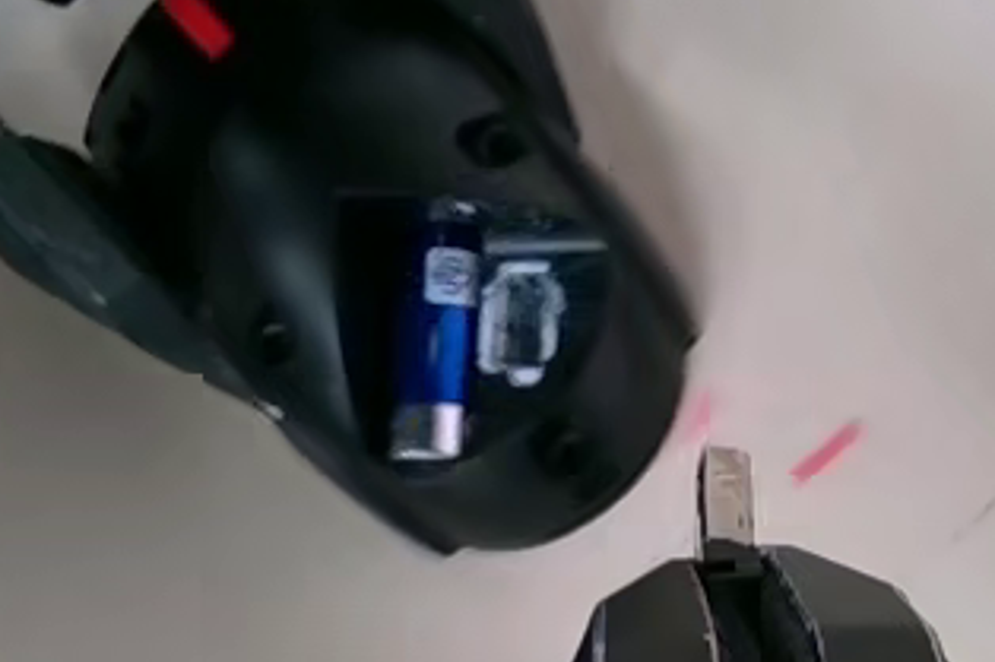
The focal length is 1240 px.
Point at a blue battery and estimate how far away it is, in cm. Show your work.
Location: (435, 337)
Edges: (426, 460), (451, 202)
Apparent size = √((451 − 426)² + (460 − 202)²) = 259 px
Physical size ≈ 3.7 cm
Depth = focal length × physical size / apparent size = 1240 × 3.7 / 259 = 17.7 cm
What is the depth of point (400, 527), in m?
0.19
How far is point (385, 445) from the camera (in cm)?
18.0
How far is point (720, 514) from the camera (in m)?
0.11
